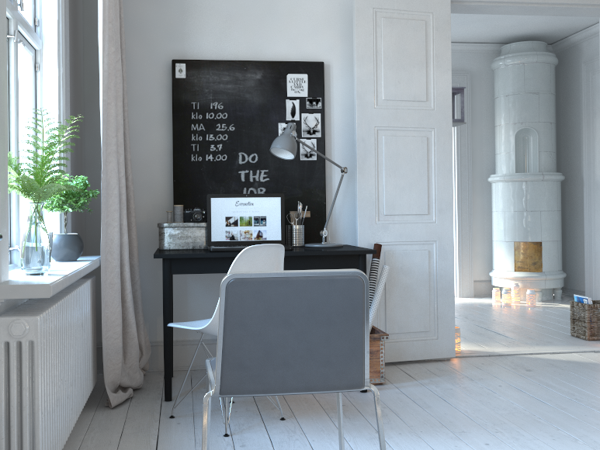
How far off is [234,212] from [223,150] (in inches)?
19.9

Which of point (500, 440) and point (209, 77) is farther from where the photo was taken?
point (209, 77)

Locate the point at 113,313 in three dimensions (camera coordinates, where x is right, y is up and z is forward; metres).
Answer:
(-0.93, -0.44, 3.41)

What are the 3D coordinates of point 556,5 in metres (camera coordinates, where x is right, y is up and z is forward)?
(1.71, 1.46, 4.65)

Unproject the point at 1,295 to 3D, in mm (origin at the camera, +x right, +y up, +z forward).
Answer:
(-900, -212, 2045)

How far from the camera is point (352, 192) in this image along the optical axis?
4423mm

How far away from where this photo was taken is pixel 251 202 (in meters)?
3.93

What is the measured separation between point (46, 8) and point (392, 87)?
2.10 meters

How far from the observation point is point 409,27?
14.3 feet

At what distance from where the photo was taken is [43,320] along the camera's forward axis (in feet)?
7.03

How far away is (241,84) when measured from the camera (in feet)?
13.9

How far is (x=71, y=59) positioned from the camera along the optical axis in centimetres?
368

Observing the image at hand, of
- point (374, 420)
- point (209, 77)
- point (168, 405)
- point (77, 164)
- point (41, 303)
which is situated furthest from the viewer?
point (209, 77)

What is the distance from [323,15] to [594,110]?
3960mm

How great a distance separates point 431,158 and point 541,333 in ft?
6.36

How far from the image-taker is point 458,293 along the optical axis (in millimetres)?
7714

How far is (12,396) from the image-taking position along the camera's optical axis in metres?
2.08

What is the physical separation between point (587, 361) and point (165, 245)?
2746mm

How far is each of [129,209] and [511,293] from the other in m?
4.65

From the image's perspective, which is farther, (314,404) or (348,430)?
(314,404)

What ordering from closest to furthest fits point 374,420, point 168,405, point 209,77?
1. point 374,420
2. point 168,405
3. point 209,77

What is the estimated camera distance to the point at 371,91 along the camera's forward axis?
4.27m

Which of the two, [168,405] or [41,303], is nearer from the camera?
[41,303]
